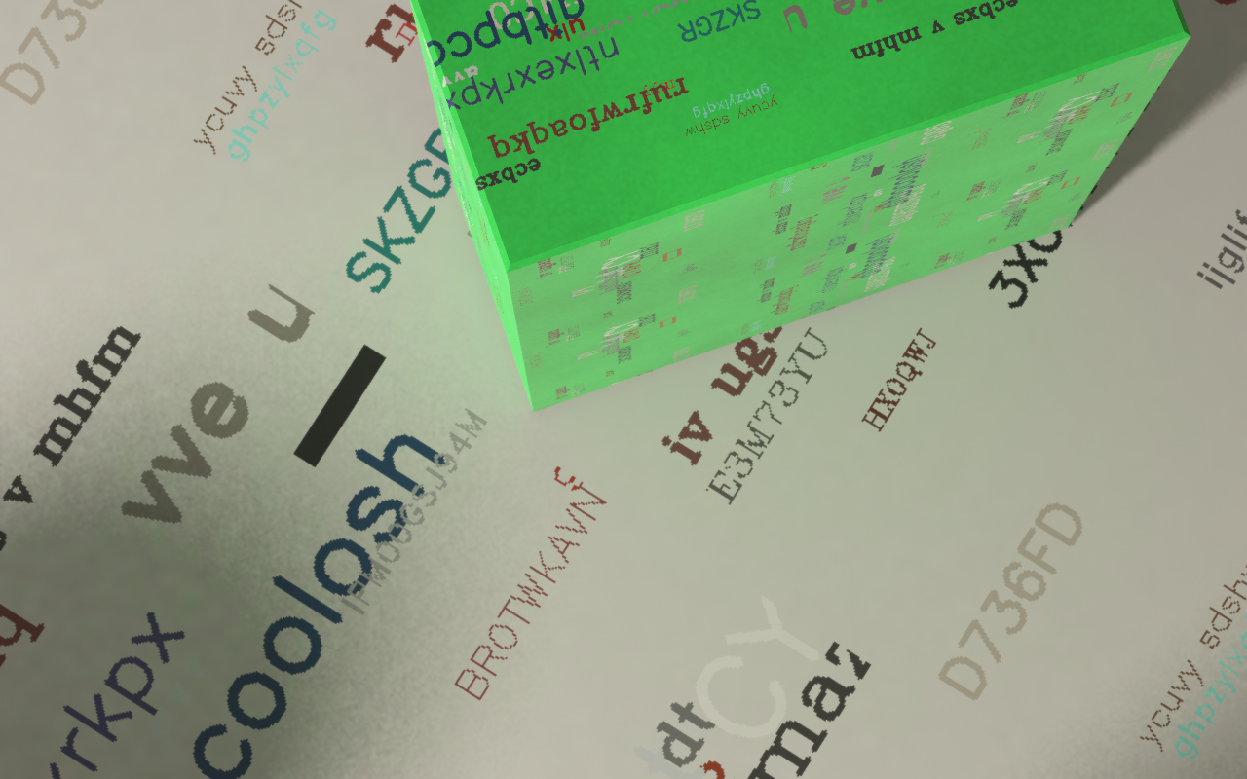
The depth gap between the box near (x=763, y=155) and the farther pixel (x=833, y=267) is 10.1 cm.
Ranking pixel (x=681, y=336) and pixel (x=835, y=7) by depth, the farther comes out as pixel (x=681, y=336).
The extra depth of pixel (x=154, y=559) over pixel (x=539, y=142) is 14.6 cm.
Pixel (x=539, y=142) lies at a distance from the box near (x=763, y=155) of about 2.9 cm.
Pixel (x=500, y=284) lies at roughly 59.4 cm from the camera.
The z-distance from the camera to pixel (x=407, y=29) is 68.8 cm.
